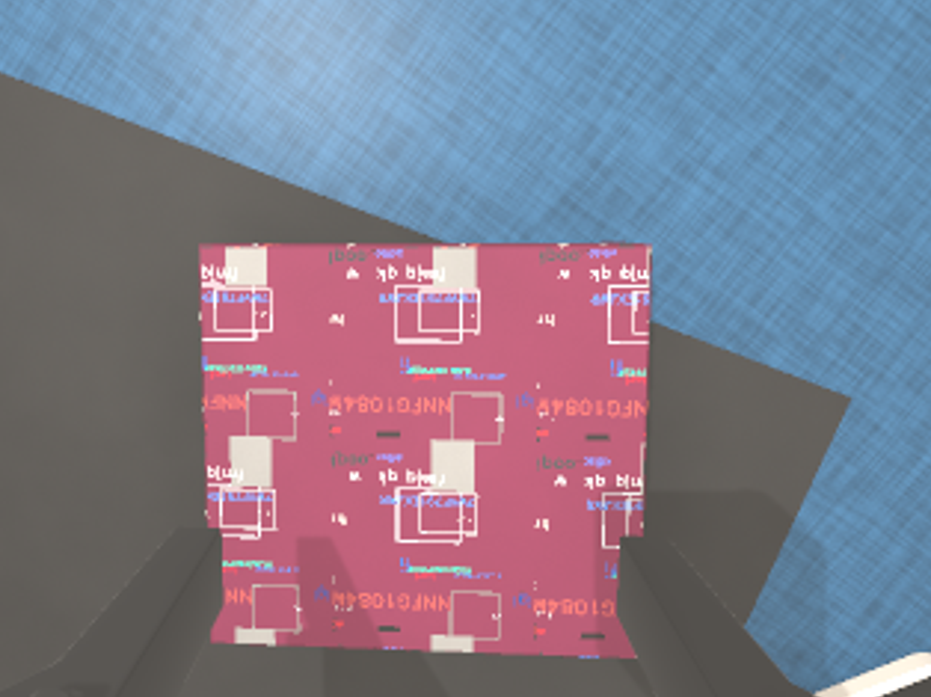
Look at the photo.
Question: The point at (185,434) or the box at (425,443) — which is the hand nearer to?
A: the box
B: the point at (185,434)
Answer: A

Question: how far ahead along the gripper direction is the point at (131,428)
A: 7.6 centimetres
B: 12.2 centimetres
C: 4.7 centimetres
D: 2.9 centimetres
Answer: A

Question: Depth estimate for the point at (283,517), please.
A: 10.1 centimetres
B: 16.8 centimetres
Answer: B

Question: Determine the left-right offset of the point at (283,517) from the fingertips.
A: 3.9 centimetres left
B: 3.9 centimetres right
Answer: A

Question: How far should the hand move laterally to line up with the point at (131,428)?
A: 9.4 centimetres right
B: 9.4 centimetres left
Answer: B

